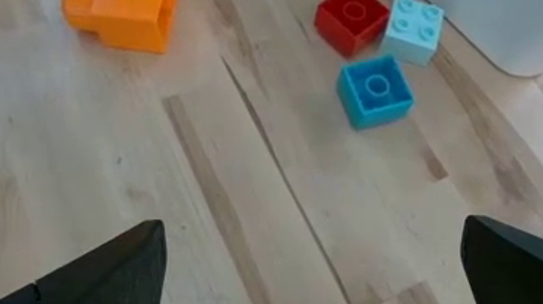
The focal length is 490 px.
[request] If the arm slides the orange brick at (x=122, y=8) to the left in the image, does that move it away from or toward the light blue block at (x=411, y=34)?
[reply] Away from
[request] To shift a zoomed-in viewing window from the red block at (x=352, y=15) over to the orange brick at (x=122, y=8), would the window move left or right?
[reply] Left
[request] If air were blown at the light blue block at (x=411, y=34) from the outside inward toward the photo's middle, which way would the light blue block at (x=411, y=34) be pushed, right or left?
[reply] Left
